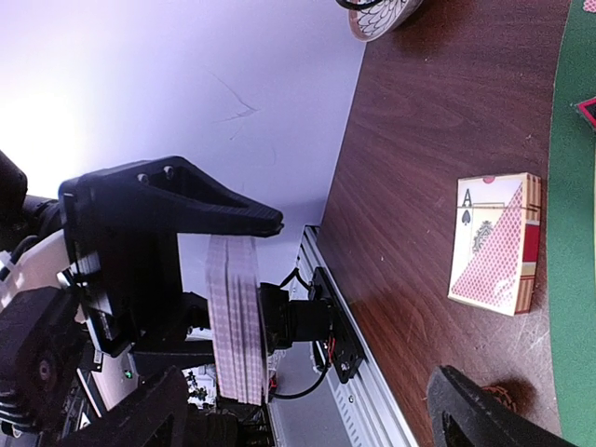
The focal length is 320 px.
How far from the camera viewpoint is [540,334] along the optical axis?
0.154 m

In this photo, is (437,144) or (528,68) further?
(437,144)

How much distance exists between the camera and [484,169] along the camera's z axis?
218 millimetres

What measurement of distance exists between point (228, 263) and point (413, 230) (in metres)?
0.246

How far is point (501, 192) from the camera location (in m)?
0.181

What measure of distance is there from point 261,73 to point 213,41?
95mm

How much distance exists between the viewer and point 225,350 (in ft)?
0.337

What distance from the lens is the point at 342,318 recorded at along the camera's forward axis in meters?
0.421

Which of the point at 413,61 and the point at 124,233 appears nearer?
the point at 124,233

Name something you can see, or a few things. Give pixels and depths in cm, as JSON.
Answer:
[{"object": "patterned dish", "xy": [382, 14], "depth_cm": 35.9}]

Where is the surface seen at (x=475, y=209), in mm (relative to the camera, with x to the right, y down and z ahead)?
(124, -8, 203)

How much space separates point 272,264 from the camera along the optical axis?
66.5cm

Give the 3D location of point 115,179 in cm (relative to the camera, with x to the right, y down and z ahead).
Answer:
(-7.8, -1.7, 11.4)

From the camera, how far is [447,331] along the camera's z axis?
0.241m

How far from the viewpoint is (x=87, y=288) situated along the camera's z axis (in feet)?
0.420

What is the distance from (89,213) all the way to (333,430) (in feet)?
1.492

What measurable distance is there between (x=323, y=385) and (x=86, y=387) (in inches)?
192.68

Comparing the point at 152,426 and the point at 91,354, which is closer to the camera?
the point at 152,426
